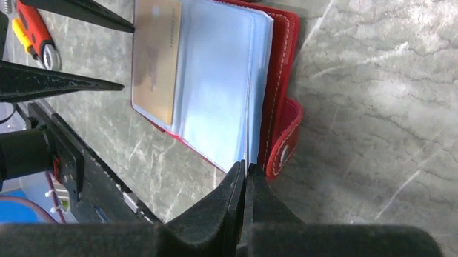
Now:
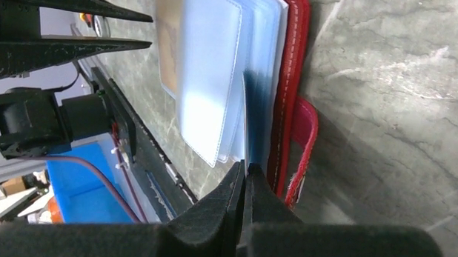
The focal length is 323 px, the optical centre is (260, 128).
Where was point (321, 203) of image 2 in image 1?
[306, 190]
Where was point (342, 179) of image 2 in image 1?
[326, 162]
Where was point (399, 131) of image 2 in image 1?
[375, 110]
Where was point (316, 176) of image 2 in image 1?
[301, 165]
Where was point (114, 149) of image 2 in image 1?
[49, 192]
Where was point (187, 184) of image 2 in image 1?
[150, 210]
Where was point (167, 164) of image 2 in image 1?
[125, 194]
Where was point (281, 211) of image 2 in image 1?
on the gripper
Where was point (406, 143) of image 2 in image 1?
[380, 119]
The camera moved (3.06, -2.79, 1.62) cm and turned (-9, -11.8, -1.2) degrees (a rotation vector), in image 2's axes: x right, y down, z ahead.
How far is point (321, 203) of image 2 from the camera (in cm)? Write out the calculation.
Match in image 1: (306, 190)
Lens distortion: small
Corrected for the turn = (306, 190) rotated by (9, 11.8, 1.2) degrees = (375, 142)
Disparity in y = 142 − 203 = -61 px
Pixels from centre = 142 − 128 = 14 px
Depth = (focal length × move down − pixels from centre × move ahead) ÷ disparity = (323 × (-2.79) − 14 × 1.62) ÷ (-61) = (-901.17 − 22.68) ÷ (-61) = -923.85 ÷ (-61) = 15.1 cm
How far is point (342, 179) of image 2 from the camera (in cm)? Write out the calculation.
Match in image 1: (326, 162)
Lens distortion: small
Corrected for the turn = (326, 162) rotated by (9, 11.8, 1.2) degrees = (399, 114)
Disparity in y = 114 − 179 = -65 px
Pixels from centre = 114 − 128 = -14 px
Depth = (focal length × move down − pixels from centre × move ahead) ÷ disparity = (323 × (-2.79) − (-14) × 1.62) ÷ (-65) = (-901.17 − (-22.68)) ÷ (-65) = -878.49 ÷ (-65) = 13.5 cm
